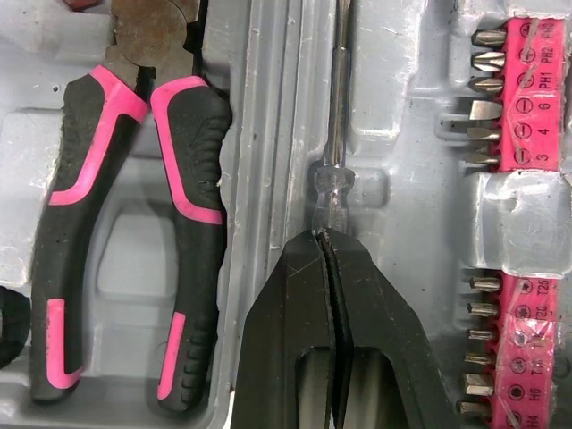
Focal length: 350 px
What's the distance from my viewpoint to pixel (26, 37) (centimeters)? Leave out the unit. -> 10.9
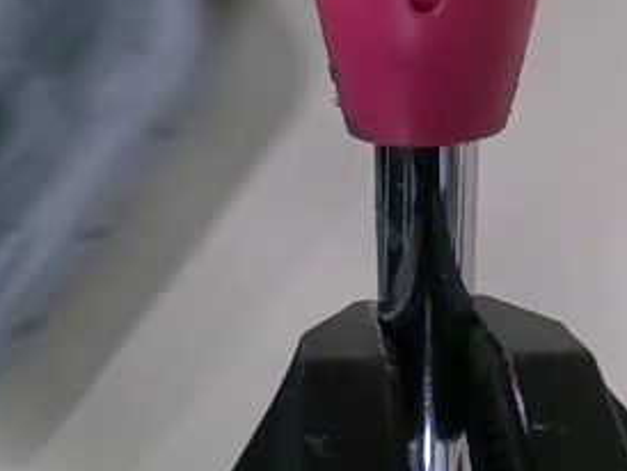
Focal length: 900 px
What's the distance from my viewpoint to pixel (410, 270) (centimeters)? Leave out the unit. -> 9.1
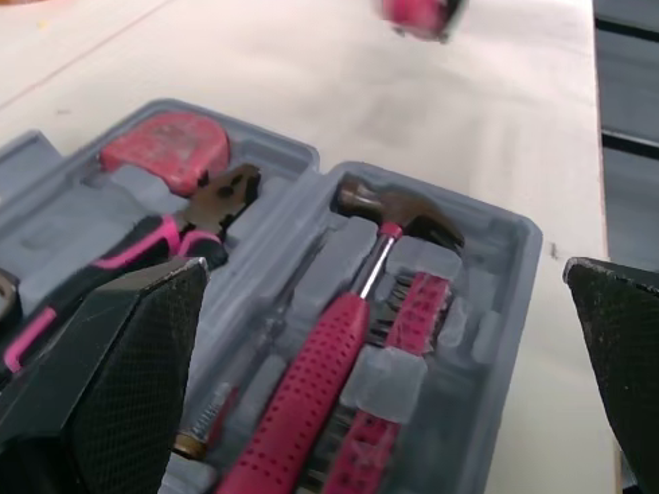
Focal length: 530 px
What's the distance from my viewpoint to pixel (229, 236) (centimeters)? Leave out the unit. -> 26.4
